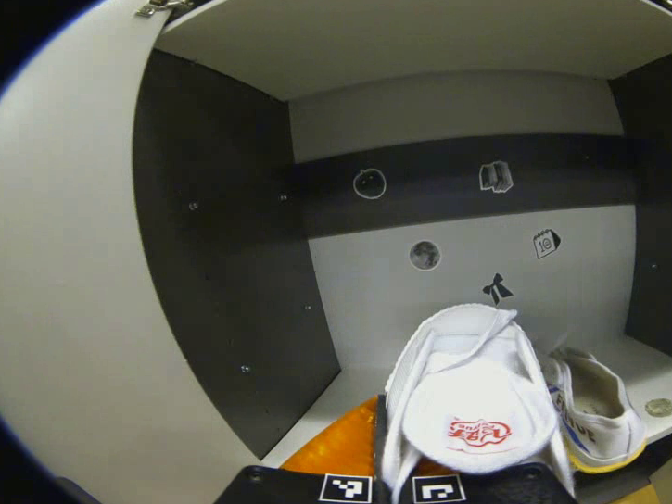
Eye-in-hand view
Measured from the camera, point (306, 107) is 238 mm away.
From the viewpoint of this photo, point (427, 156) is 222 mm away.
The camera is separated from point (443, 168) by 220 mm.
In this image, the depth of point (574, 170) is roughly 187 mm.
